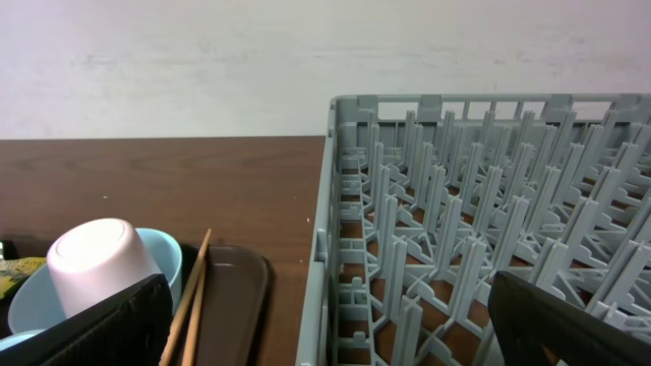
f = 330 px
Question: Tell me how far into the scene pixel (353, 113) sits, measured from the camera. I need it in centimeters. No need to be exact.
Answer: Around 50 centimeters.

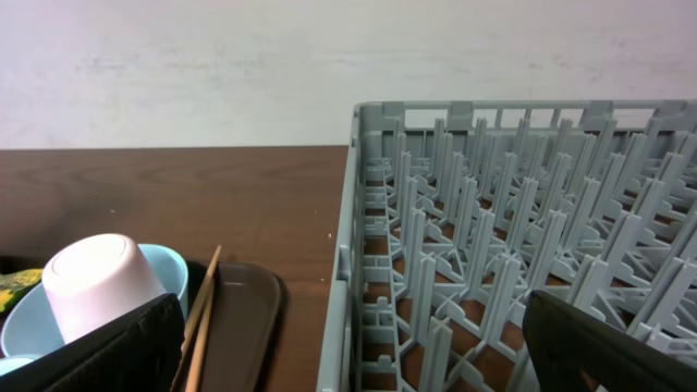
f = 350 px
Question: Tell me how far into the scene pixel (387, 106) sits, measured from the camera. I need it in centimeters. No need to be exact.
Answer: Around 49 centimeters.

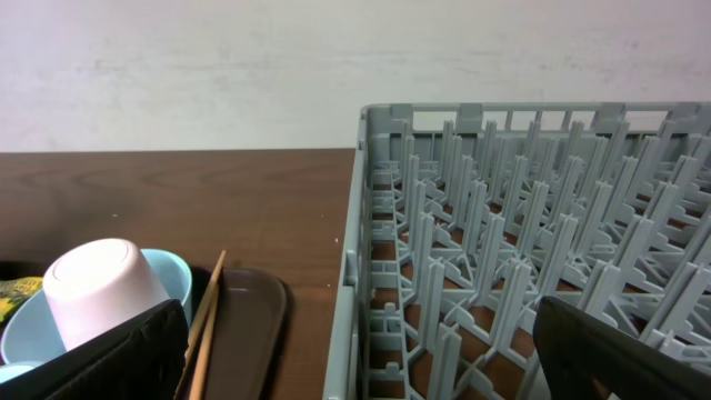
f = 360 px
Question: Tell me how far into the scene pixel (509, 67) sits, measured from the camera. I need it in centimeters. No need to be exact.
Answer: Around 54 centimeters.

